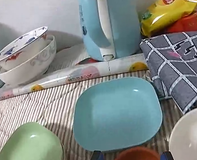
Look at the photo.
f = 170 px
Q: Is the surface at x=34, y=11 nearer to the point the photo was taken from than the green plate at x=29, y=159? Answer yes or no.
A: No.
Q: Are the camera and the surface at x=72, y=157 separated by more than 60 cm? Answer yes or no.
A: No.
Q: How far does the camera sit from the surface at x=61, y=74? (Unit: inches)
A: 15.6 in.
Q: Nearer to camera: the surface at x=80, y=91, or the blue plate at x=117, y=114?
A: The blue plate at x=117, y=114.
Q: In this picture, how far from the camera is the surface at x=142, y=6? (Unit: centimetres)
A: 46.8 cm.
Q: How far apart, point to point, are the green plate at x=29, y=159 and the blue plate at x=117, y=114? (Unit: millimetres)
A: 183 mm.
